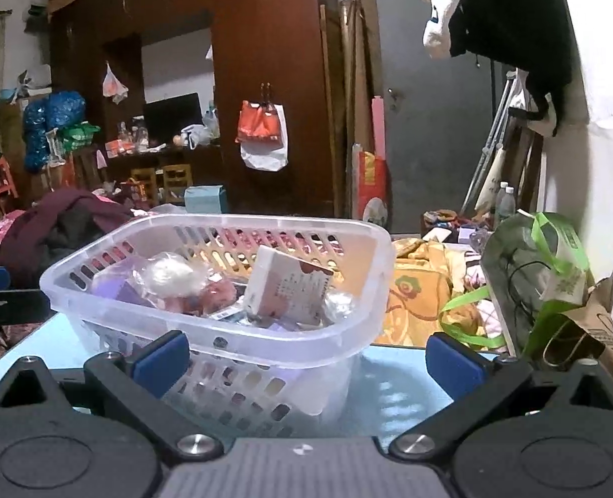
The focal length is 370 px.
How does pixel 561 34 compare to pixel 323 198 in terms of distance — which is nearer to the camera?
pixel 561 34

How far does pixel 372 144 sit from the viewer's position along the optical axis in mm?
2538

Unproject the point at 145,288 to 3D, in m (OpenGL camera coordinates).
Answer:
(-0.135, -0.033, -0.290)

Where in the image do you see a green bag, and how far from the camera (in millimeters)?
(538, 277), 808 millimeters

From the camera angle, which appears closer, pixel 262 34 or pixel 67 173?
pixel 262 34

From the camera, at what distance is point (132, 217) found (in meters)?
1.267

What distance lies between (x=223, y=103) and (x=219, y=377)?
2.472m

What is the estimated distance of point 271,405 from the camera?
239mm

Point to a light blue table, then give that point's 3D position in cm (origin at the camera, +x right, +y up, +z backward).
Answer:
(393, 392), at (7.8, -13.0, -31.2)

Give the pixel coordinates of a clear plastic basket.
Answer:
(78, 277)

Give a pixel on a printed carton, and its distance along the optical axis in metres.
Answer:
(296, 287), 0.294 metres

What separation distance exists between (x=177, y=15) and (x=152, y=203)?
4.817ft

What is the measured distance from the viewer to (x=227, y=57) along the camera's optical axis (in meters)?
2.258

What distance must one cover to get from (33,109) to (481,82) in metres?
3.627

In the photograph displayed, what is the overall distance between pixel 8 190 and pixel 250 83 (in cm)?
246.6

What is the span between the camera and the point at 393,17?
2120 mm

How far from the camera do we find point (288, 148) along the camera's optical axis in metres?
2.393

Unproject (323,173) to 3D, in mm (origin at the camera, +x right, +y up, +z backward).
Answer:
(108, 490, -2395)

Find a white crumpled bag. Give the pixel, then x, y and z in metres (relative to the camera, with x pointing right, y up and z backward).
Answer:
(171, 275), at (-0.112, -0.022, -0.295)

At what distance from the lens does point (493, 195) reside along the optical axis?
5.030 feet

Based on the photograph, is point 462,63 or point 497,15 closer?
point 497,15

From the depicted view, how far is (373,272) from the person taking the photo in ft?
0.848
